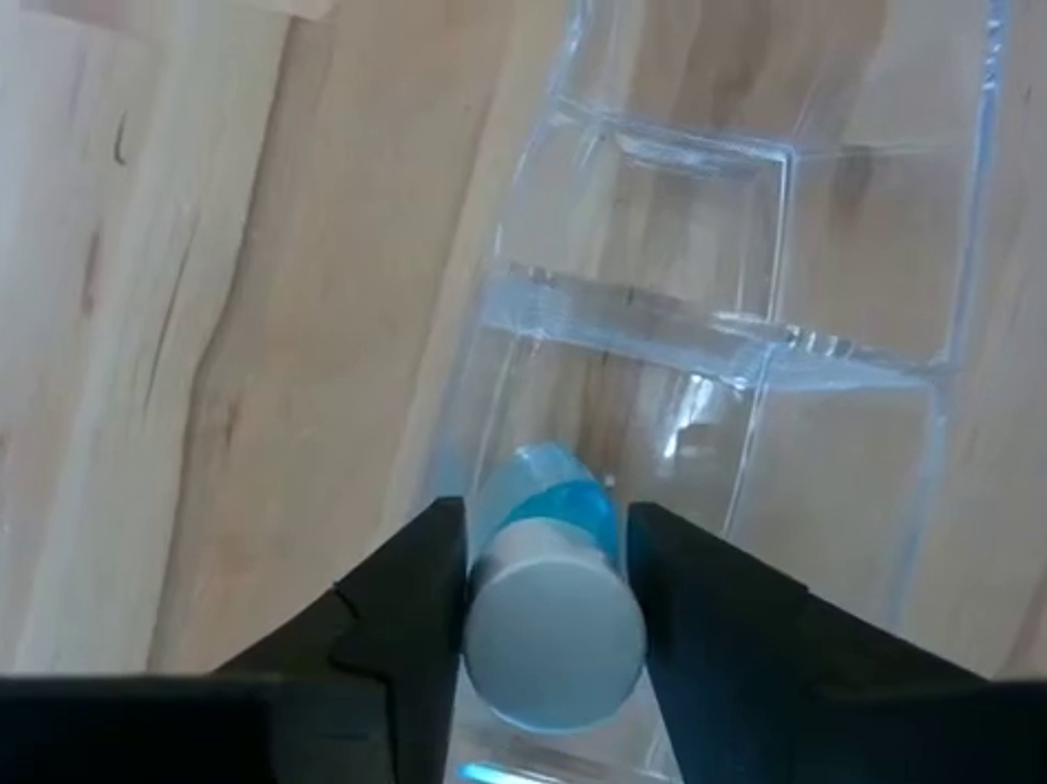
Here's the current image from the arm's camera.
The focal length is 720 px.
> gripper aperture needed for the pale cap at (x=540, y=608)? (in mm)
~23mm
